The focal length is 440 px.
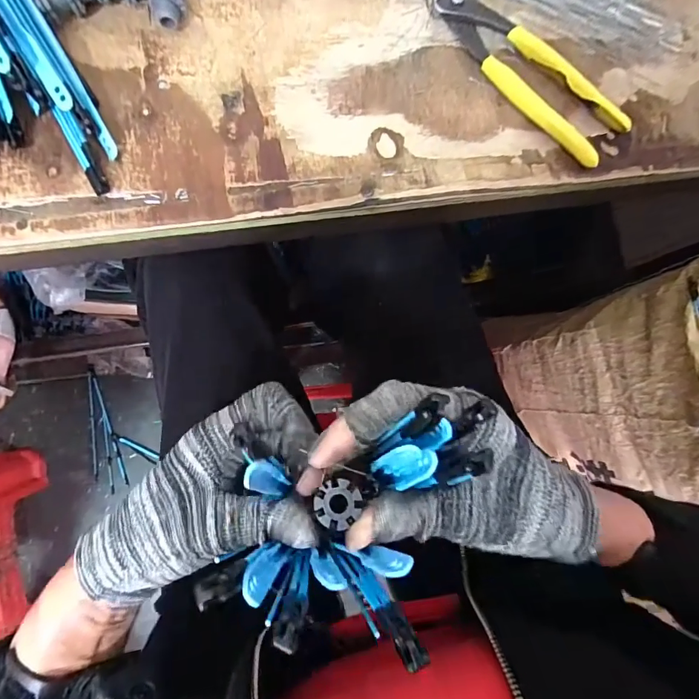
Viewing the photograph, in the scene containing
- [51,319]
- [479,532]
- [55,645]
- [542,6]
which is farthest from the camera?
[51,319]

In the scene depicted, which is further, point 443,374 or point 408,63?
point 443,374

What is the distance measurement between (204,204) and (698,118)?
0.370m

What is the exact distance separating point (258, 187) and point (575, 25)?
272 mm

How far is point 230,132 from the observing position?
29.8 cm

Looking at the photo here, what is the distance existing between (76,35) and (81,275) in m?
0.568

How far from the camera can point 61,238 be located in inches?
11.07

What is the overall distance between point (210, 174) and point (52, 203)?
10.6 cm

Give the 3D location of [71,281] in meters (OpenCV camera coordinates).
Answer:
(-0.498, -0.122, 0.762)

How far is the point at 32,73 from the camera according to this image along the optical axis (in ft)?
0.856

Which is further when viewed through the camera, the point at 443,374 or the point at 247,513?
the point at 443,374

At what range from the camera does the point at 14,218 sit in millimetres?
278

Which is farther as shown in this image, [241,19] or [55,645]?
[241,19]

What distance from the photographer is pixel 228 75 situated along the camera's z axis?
30.2cm

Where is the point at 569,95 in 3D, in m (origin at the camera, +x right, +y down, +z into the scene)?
(0.161, -0.186, 0.324)

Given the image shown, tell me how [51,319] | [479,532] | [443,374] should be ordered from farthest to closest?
[51,319] → [443,374] → [479,532]

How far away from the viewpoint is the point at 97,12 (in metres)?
0.294

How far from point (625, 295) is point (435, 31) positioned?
353 millimetres

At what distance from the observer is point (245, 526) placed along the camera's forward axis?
0.701ft

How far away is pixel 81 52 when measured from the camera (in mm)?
290

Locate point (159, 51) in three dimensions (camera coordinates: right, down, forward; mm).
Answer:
(-134, -210, 299)

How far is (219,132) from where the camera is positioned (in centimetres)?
29.7

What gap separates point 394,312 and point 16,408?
1012mm
